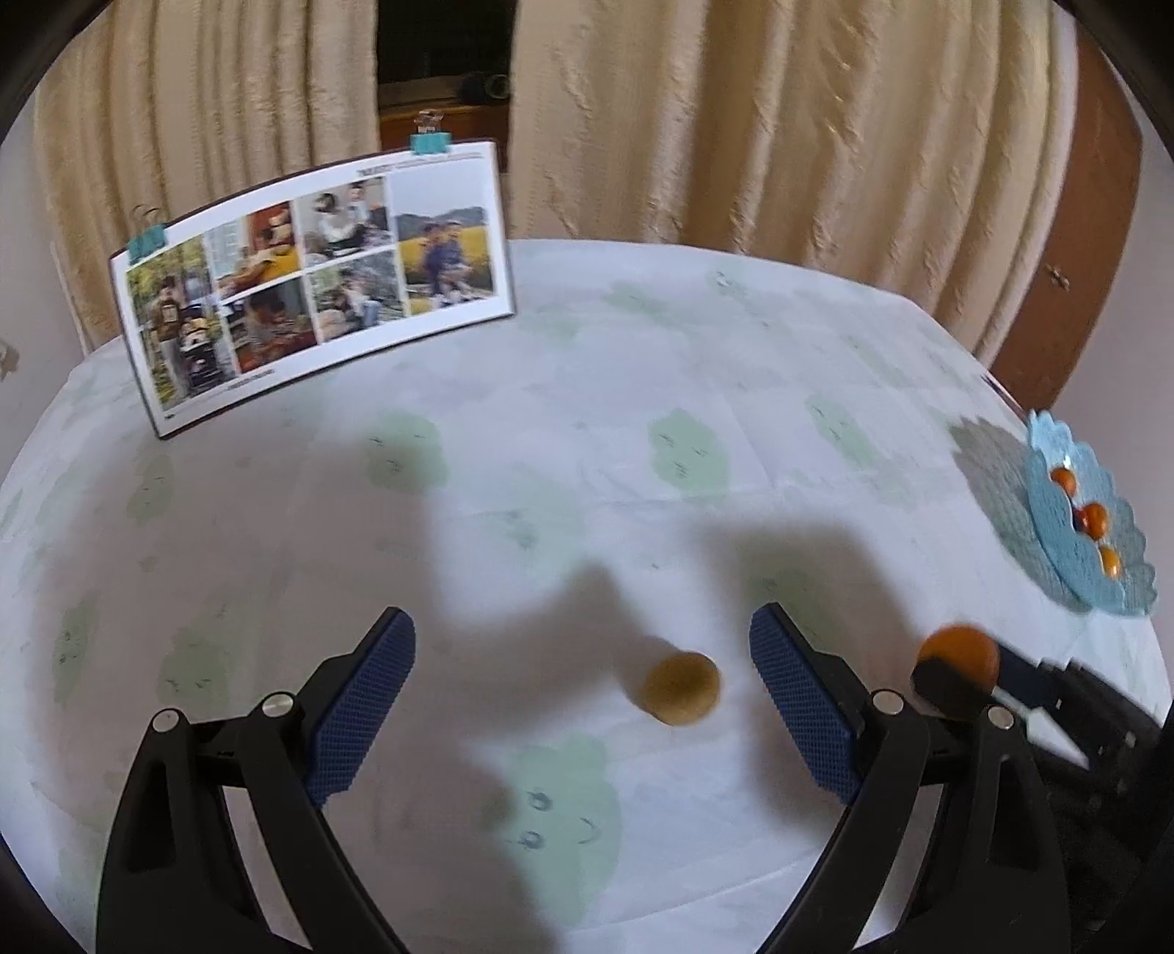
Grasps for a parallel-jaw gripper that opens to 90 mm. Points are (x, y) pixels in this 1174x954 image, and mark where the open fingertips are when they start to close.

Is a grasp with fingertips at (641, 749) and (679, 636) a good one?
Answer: Yes

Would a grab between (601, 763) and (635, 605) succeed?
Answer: No

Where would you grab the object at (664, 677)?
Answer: [[632, 654], [721, 738]]

